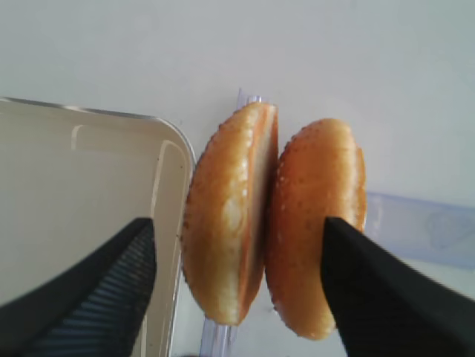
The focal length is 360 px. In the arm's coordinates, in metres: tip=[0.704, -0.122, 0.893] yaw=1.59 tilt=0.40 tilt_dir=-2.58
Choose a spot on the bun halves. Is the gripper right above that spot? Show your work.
Bun halves: at (274, 222)
Going straight down, the gripper lands at: (239, 239)
Offset right in the picture ~ 0.010 m
Offset up in the picture ~ 0.003 m
Picture right, in the arm's axes = (cos(yaw), sin(yaw)) = (cos(1.59), sin(1.59)) = (-0.019, 1.000)
Picture up, in the arm's axes = (-sin(yaw), cos(yaw)) = (-1.000, -0.019)
Move = offset right * picture right + offset up * picture up = 0.010 * (-0.019, 1.000) + 0.003 * (-1.000, -0.019) = (-0.003, 0.010) m
Goal = tip + move = (0.704, -0.122) + (-0.003, 0.010) = (0.701, -0.112) m
Distance to move = sqrt((-0.003)**2 + 0.010**2) = 0.010 m
Lined up (within 0.02 m)? 0.010 < 0.02, so yes
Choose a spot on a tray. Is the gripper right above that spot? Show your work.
Tray: at (82, 194)
Going straight down, the gripper lands at: (239, 239)
Offset right in the picture ~ -0.124 m
Offset up in the picture ~ 0.001 m
Picture right, in the arm's axes = (cos(yaw), sin(yaw)) = (cos(1.59), sin(1.59)) = (-0.019, 1.000)
Picture up, in the arm's axes = (-sin(yaw), cos(yaw)) = (-1.000, -0.019)
Move = offset right * picture right + offset up * picture up = -0.124 * (-0.019, 1.000) + 0.001 * (-1.000, -0.019) = (0.001, -0.124) m
Goal = tip + move = (0.704, -0.122) + (0.001, -0.124) = (0.705, -0.246) m
Distance to move = sqrt(0.001**2 + (-0.124)**2) = 0.124 m
Lined up (within 0.02 m)? 0.124 >= 0.02, so no
